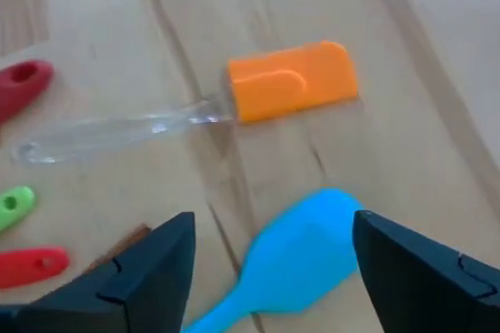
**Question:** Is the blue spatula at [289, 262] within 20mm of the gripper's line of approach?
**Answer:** no

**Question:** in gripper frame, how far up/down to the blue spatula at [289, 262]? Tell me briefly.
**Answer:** It's 41mm down.

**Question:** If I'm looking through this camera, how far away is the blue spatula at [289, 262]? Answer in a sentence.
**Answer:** The blue spatula at [289, 262] lies at roughly 163mm from the camera.

